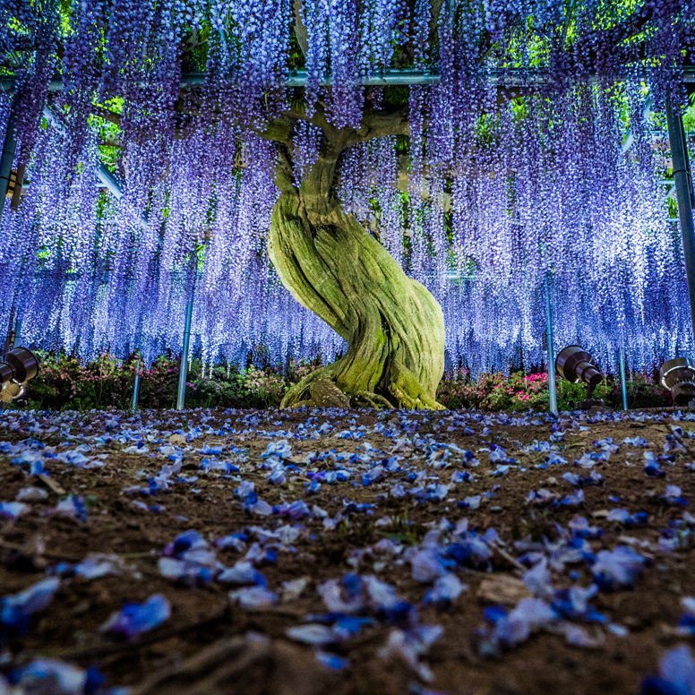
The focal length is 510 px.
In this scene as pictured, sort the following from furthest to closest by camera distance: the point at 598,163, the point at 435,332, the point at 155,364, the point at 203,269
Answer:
1. the point at 155,364
2. the point at 203,269
3. the point at 435,332
4. the point at 598,163

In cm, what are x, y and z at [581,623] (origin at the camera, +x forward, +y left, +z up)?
(100, -46, -55)

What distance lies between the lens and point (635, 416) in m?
4.13

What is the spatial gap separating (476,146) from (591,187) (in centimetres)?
164

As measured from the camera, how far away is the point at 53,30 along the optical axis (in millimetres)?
5524

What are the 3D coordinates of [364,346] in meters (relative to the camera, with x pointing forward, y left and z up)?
(7.21, -0.25, 0.02)

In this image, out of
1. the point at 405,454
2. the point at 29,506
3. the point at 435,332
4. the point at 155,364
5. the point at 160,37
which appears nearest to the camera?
the point at 29,506

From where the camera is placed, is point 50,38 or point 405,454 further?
point 50,38

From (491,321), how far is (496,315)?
184 mm

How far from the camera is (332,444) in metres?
3.40

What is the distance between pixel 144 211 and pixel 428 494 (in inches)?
302

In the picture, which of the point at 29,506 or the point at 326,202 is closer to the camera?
the point at 29,506

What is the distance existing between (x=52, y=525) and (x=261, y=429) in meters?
2.80

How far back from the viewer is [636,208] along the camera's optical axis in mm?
7408

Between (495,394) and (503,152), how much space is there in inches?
270

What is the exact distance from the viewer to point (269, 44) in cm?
538

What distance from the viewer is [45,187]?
303 inches

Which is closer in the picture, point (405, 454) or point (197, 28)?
point (405, 454)

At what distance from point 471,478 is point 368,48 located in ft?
16.2

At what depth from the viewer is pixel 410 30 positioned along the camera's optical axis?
5443mm

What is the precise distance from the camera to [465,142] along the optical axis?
656 cm

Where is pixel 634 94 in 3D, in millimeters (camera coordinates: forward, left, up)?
(6051, -3472, 3056)

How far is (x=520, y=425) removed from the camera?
4.28 metres
